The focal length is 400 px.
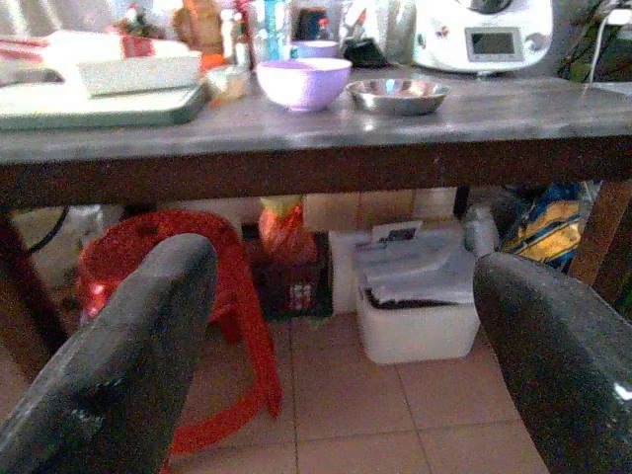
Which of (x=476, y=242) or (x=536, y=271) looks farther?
(x=476, y=242)

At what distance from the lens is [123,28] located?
2.688 feet

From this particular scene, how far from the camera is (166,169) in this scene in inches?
18.30

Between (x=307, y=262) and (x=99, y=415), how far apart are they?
1074 millimetres

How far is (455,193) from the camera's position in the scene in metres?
1.078

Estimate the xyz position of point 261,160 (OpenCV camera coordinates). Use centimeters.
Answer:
(-6.8, -9.0, 47.1)

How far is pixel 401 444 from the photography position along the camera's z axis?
87.0 cm

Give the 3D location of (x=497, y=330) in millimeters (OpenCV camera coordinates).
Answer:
(41, 21, 91)

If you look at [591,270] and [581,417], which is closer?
[581,417]

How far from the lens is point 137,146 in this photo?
0.456m

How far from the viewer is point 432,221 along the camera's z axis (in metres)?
1.095

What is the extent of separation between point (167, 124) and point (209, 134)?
0.239ft

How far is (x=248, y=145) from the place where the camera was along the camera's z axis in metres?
0.463

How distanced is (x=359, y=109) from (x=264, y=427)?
724 mm

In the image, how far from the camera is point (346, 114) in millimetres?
548

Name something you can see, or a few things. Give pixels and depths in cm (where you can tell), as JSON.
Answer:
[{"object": "white appliance", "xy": [485, 35], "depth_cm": 80.8}, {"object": "white bin", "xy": [420, 317], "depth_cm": 96.4}, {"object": "shallow metal dish", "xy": [398, 94]}, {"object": "lilac bowl", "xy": [302, 82], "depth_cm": 51.8}, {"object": "red plastic stool", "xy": [255, 336], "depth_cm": 80.4}, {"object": "blue-and-yellow bag", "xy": [543, 221], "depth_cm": 93.5}]

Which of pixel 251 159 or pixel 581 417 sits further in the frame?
pixel 251 159

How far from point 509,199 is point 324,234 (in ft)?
1.737
